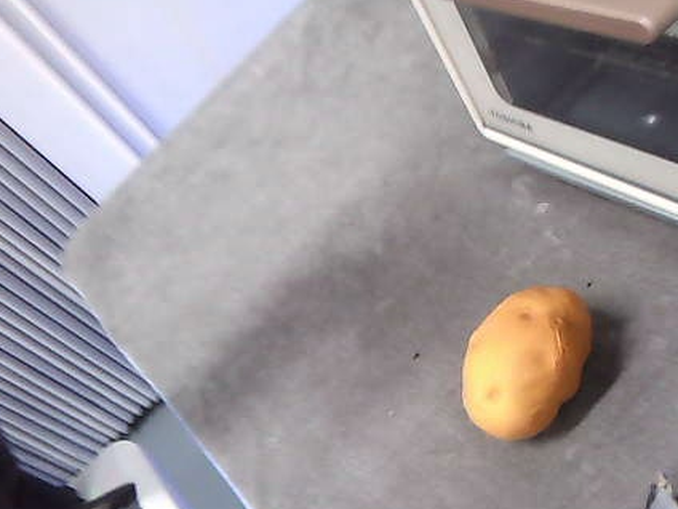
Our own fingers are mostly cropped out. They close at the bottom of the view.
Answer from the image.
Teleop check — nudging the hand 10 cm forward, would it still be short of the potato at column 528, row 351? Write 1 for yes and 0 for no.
1
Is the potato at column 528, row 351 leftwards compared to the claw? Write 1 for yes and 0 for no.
0
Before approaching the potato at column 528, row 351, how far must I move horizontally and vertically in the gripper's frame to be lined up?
right 7.1 cm, down 6.0 cm
